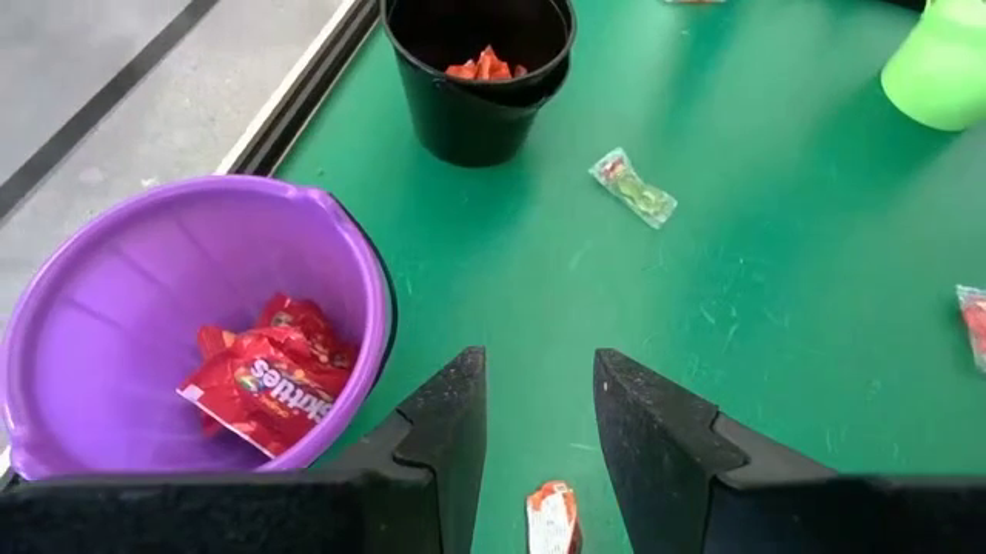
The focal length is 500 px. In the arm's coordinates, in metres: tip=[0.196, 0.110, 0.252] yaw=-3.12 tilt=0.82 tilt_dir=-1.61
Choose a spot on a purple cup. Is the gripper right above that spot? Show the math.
Purple cup: pixel (179, 262)
Going straight down, the gripper lands at: (491, 482)
Offset right in the picture ~ -0.189 m
Offset up in the picture ~ 0.111 m
Picture right, in the arm's axes = (cos(yaw), sin(yaw)) = (cos(-3.12), sin(-3.12)) = (-1.000, -0.022)
Picture up, in the arm's axes = (-sin(yaw), cos(yaw)) = (0.022, -1.000)
Move = offset right * picture right + offset up * picture up = -0.189 * (-1.000, -0.022) + 0.111 * (0.022, -1.000) = (0.191, -0.107) m
Target = tip + move = (0.196, 0.110) + (0.191, -0.107) = (0.387, 0.003) m
Distance to move = sqrt(0.191**2 + (-0.107)**2) = 0.219 m
Lined up (within 0.02 m)? 0.219 >= 0.02, so no
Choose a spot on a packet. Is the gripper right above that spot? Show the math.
Packet: pixel (649, 200)
Going straight down, the gripper lands at: (491, 482)
Offset right in the picture ~ 0.142 m
Offset up in the picture ~ 0.238 m
Picture right, in the arm's axes = (cos(yaw), sin(yaw)) = (cos(-3.12), sin(-3.12)) = (-1.000, -0.022)
Picture up, in the arm's axes = (-sin(yaw), cos(yaw)) = (0.022, -1.000)
Move = offset right * picture right + offset up * picture up = 0.142 * (-1.000, -0.022) + 0.238 * (0.022, -1.000) = (-0.137, -0.241) m
Target = tip + move = (0.196, 0.110) + (-0.137, -0.241) = (0.059, -0.131) m
Distance to move = sqrt((-0.137)**2 + (-0.241)**2) = 0.277 m
Lined up (within 0.02 m)? 0.277 >= 0.02, so no
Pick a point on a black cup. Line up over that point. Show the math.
Black cup: pixel (470, 114)
Going straight down, the gripper lands at: (491, 482)
Offset right in the picture ~ -0.021 m
Offset up in the picture ~ 0.249 m
Picture right, in the arm's axes = (cos(yaw), sin(yaw)) = (cos(-3.12), sin(-3.12)) = (-1.000, -0.022)
Picture up, in the arm's axes = (-sin(yaw), cos(yaw)) = (0.022, -1.000)
Move = offset right * picture right + offset up * picture up = -0.021 * (-1.000, -0.022) + 0.249 * (0.022, -1.000) = (0.026, -0.249) m
Target = tip + move = (0.196, 0.110) + (0.026, -0.249) = (0.222, -0.139) m
Distance to move = sqrt(0.026**2 + (-0.249)**2) = 0.250 m
Already lined up (within 0.02 m)? 0.250 >= 0.02, so no
